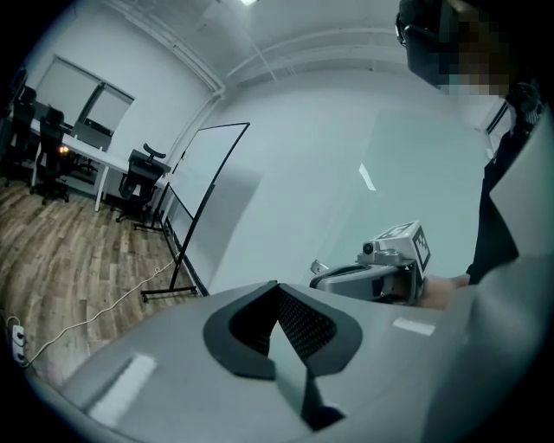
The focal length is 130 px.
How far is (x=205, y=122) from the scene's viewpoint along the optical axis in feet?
6.51

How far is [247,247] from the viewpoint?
42.87 inches

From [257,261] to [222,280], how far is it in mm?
476

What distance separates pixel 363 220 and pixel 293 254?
1.654ft

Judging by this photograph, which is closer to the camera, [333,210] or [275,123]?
[333,210]

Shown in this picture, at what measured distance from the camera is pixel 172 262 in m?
1.34

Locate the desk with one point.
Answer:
(100,157)

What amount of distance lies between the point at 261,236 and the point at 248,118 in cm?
167.9

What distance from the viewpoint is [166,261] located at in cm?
128.4

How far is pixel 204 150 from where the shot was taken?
3.776ft

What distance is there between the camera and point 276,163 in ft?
3.71

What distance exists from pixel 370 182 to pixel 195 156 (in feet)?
5.46

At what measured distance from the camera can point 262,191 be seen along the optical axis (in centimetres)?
113.5

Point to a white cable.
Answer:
(96, 316)

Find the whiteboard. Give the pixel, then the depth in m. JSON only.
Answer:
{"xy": [205, 184], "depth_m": 0.959}

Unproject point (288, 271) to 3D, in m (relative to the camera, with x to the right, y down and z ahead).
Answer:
(0.085, 0.355, 0.879)

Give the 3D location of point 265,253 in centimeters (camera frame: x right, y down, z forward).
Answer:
(-8.8, 25.2, 99.7)

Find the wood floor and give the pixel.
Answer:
(69,260)

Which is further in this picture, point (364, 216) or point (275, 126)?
point (275, 126)

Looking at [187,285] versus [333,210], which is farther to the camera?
[187,285]

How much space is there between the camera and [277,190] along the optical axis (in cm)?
106.5
